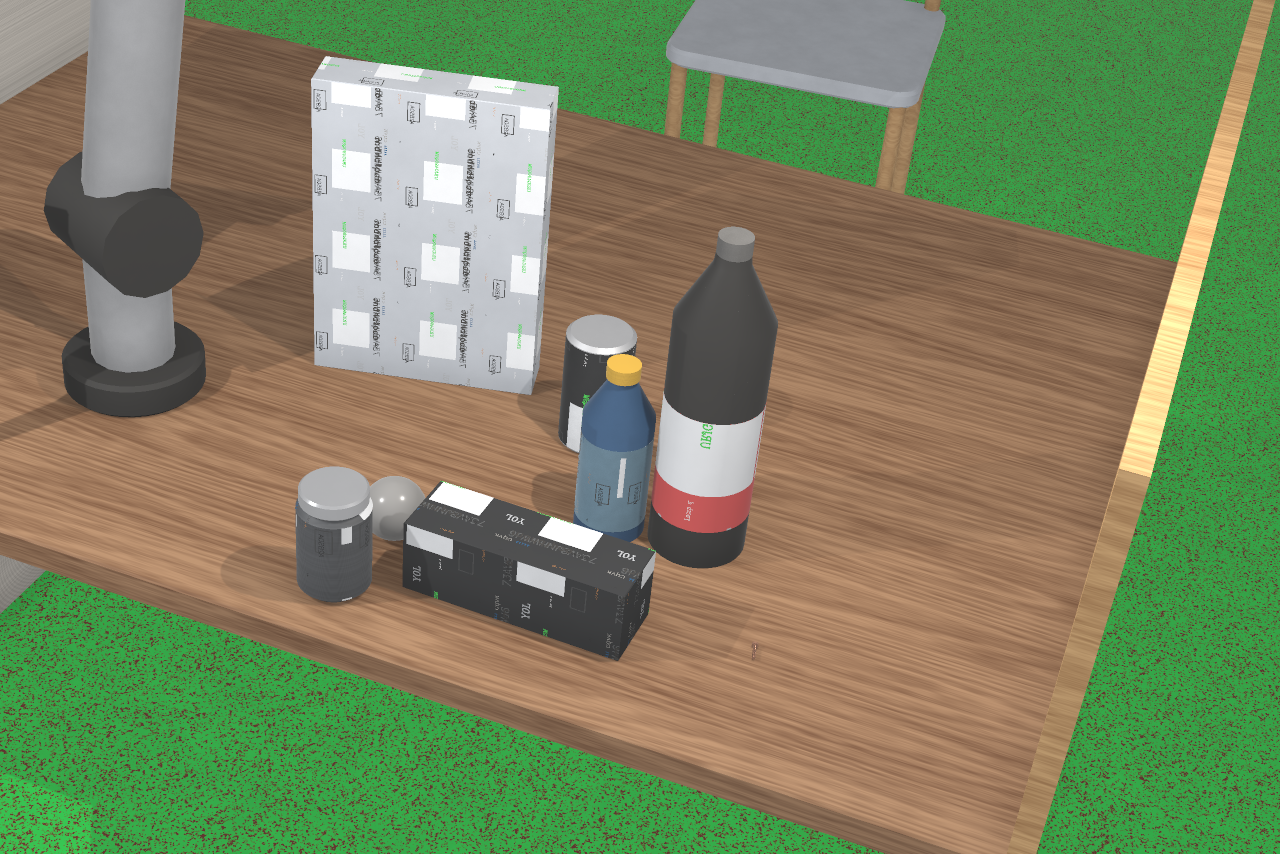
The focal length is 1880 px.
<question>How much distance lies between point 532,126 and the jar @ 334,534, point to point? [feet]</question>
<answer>1.4</answer>
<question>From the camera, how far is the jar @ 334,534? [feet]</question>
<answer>5.0</answer>
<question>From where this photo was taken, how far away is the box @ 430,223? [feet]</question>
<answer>5.8</answer>
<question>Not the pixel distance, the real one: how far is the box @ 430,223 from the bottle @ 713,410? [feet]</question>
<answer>1.2</answer>
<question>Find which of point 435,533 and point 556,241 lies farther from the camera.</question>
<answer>point 556,241</answer>
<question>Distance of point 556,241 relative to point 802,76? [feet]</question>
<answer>3.8</answer>
